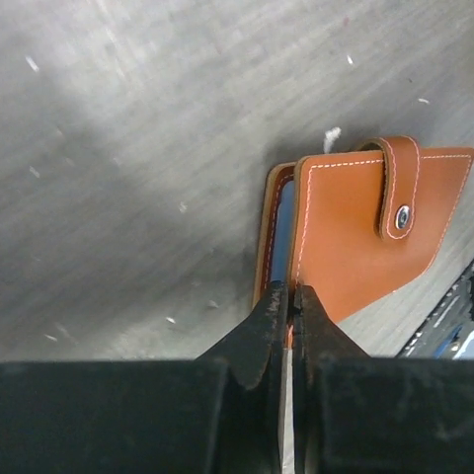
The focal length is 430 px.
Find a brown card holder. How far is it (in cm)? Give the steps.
Location: (376, 195)
Edge pixels: (343, 318), (376, 138)
Apparent size = sqrt((376 - 343)**2 + (318 - 138)**2) = 183 px
Physical size ~ 7.1 cm
Depth = focal length * physical size / apparent size = 430 * 7.1 / 183 = 16.7 cm
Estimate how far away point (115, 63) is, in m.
0.09
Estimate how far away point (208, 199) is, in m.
0.12
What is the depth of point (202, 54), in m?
0.10
